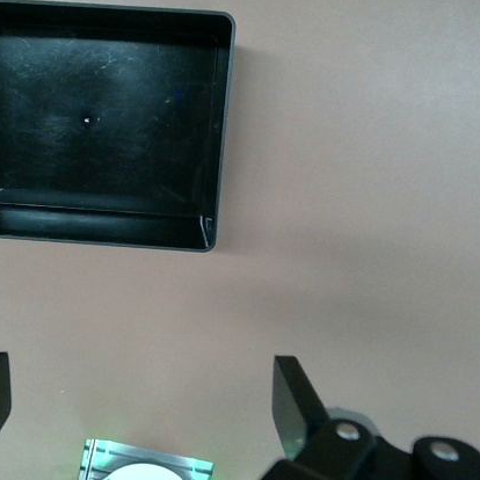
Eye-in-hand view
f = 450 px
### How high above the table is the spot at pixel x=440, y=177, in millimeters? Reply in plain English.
Its height is 0 millimeters.

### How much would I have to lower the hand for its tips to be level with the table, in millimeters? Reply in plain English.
I'd estimate 406 millimeters.

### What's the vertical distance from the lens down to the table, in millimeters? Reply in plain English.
It's 551 millimeters up.

